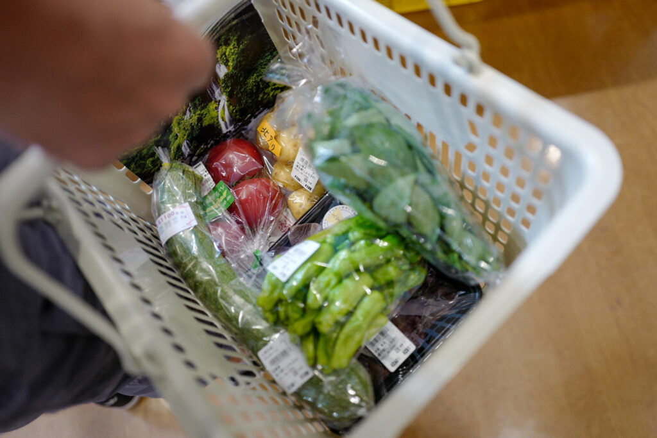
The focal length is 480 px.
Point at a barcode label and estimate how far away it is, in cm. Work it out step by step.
Position in the image: (285, 362)
Opposite edges: (271, 340), (300, 386)
Span in pixels = sqrt((300 - 271)^2 + (386 - 340)^2) = 54 px
True span: about 5.3 cm
Depth = focal length * true span / span in pixels = 480 * 5.3 / 54 = 47.1 cm
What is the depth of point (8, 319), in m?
0.404
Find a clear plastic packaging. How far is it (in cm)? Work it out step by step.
Position in the image: (241, 301)
Opposite edges: (154, 179), (349, 426)
Span in pixels = sqrt((349 - 154)^2 + (426 - 179)^2) = 315 px
True span: about 34.2 cm
Depth = focal length * true span / span in pixels = 480 * 34.2 / 315 = 52.1 cm
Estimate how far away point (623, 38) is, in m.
0.907
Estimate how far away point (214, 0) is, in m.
0.546
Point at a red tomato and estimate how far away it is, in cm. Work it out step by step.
Position in the image: (233, 161)
Opposite edges: (206, 167), (261, 156)
Span in pixels = sqrt((261 - 206)^2 + (167 - 156)^2) = 56 px
True span: about 7.8 cm
Depth = focal length * true span / span in pixels = 480 * 7.8 / 56 = 66.9 cm
